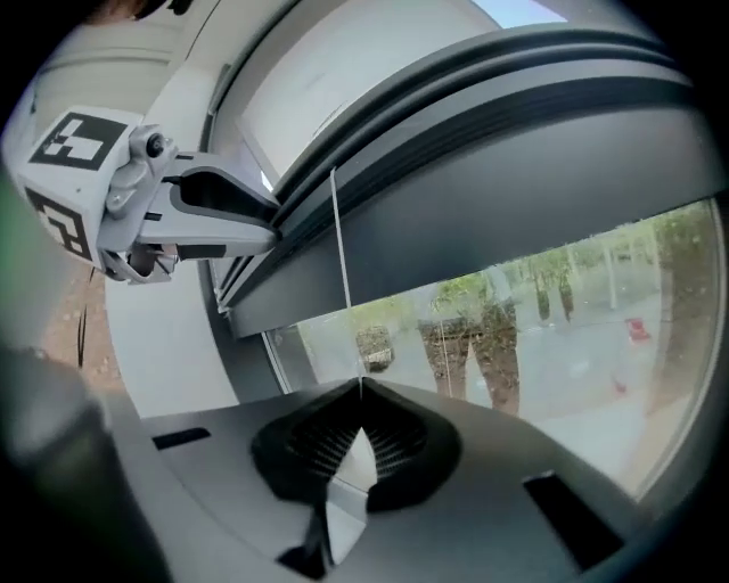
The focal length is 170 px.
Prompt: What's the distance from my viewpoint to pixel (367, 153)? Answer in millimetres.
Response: 78 millimetres

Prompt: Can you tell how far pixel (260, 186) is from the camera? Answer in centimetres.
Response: 12.3 centimetres

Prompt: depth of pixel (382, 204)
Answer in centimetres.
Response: 9.7 centimetres

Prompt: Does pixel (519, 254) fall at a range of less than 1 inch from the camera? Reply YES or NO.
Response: NO

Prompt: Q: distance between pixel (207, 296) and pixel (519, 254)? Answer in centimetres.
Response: 54.2 centimetres

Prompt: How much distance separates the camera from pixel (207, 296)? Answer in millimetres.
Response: 345 millimetres

